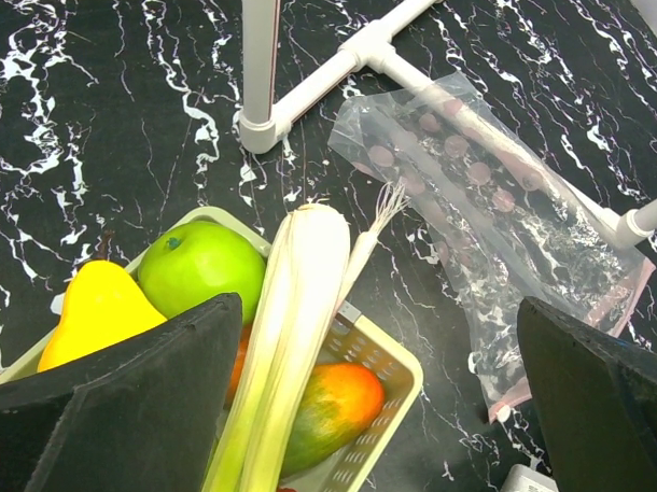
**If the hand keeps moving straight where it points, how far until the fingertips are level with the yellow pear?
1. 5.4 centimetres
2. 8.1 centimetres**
1

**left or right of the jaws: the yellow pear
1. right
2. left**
2

